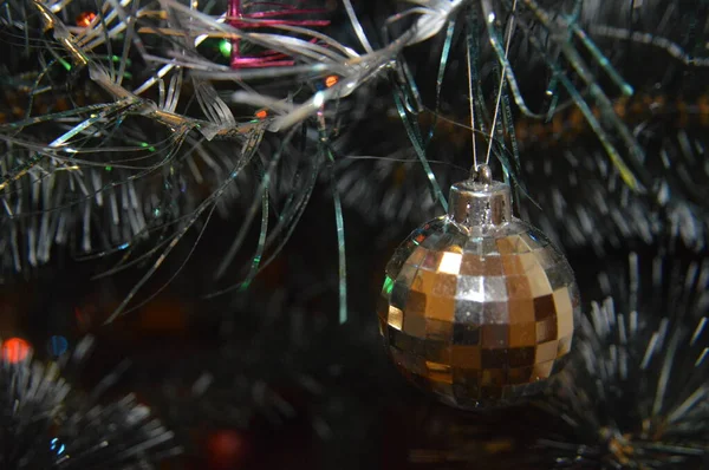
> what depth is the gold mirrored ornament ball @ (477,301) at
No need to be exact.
around 26 centimetres
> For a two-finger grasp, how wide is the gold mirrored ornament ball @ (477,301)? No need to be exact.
around 5 centimetres
